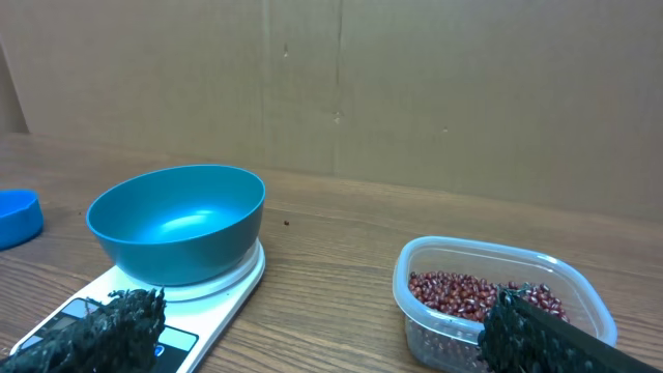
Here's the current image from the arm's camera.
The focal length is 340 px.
left/right distance from the fingertips to the white scale at (222, 319)
Report lengths in centimetres. Round it.
Answer: 10 cm to the left
Is the empty blue bowl at (177, 220) inside 50 cm of the manipulator's finger tips?
Answer: yes
What's the approach-axis offset to the white scale at (222, 319) from the fingertips (centimetres)? Round it.
Answer: 15 cm
In the tool frame, where vertically is the white scale at (222, 319) compared with the gripper's line of pointing (centimetres)? Round it.
Answer: 16 cm down
